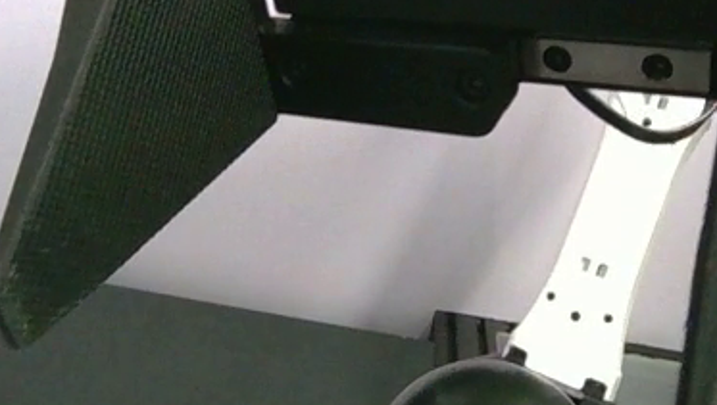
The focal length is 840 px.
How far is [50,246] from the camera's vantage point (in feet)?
0.437

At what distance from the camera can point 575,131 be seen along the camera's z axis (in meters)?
0.745

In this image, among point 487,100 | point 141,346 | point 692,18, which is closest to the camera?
point 692,18

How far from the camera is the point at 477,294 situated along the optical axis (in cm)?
81.4

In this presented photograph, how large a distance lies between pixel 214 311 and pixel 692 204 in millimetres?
449

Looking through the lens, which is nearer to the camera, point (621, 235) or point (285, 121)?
point (621, 235)

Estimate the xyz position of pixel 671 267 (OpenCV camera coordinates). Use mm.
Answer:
(304, 64, 789)

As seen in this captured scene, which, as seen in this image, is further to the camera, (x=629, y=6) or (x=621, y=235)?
(x=621, y=235)

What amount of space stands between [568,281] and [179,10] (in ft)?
1.203

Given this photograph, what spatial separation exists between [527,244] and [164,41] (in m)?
0.675

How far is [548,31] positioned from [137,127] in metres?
0.074

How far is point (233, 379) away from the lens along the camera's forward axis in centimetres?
67.9

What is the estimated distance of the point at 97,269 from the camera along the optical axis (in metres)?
0.142

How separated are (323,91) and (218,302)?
68.4cm

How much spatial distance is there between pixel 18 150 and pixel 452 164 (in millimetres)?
392

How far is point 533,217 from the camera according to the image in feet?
2.563

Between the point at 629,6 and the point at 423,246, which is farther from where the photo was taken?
the point at 423,246

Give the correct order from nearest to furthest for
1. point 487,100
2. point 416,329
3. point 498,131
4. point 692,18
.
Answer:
point 692,18 < point 487,100 < point 498,131 < point 416,329

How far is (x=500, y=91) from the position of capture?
6.17 inches

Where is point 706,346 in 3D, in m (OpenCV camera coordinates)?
(0.036, 0.015, 0.085)

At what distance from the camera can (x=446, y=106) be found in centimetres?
16.4

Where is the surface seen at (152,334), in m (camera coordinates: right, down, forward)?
(-0.165, 0.106, 0.718)

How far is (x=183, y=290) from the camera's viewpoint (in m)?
0.834
